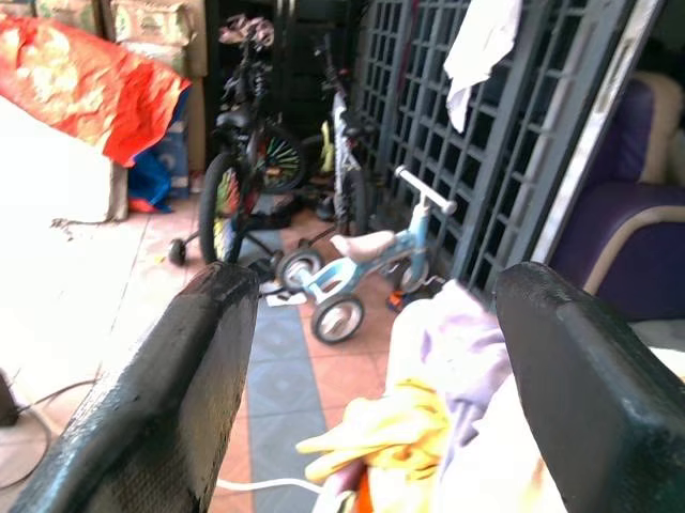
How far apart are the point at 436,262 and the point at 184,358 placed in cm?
140.3

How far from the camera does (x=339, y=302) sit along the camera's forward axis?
3.840 ft

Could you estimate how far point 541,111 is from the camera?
3.492 ft

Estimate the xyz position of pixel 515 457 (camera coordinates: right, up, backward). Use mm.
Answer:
(102, -122, -257)

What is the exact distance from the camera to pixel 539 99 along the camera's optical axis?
105.2 cm

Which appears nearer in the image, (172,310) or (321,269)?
(172,310)

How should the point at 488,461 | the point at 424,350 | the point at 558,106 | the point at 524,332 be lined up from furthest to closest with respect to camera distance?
1. the point at 558,106
2. the point at 424,350
3. the point at 488,461
4. the point at 524,332

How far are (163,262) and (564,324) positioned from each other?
1.51 m

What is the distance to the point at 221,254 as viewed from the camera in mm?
1382

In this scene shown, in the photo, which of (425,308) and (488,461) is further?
(425,308)

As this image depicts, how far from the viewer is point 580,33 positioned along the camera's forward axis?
935 mm

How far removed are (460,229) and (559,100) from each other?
450 millimetres

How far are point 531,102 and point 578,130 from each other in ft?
0.43

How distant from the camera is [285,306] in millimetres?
1328

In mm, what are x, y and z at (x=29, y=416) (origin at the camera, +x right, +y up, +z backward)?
(-694, -363, -957)

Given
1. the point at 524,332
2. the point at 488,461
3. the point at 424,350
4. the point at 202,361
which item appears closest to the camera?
the point at 202,361

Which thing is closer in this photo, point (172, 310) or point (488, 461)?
point (172, 310)

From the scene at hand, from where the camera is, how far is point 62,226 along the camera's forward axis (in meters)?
1.55

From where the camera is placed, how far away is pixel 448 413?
12.60 inches

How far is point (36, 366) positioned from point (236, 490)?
1.951ft

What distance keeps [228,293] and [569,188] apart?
1157 mm

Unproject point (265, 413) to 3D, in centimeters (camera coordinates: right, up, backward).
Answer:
(-18.2, -37.8, -101.9)

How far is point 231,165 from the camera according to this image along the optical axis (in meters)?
1.38
